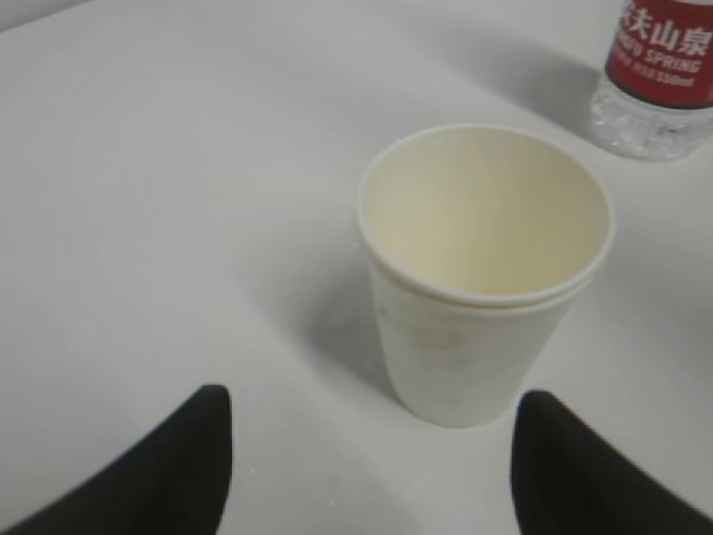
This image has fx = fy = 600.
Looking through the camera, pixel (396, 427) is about 210 mm away.
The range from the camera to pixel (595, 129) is 328 mm.
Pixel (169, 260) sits 256 mm from the camera.
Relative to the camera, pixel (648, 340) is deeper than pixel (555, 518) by 142 mm.
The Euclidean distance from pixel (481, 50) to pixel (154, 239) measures 251 mm.
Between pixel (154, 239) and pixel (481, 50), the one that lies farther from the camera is pixel (481, 50).
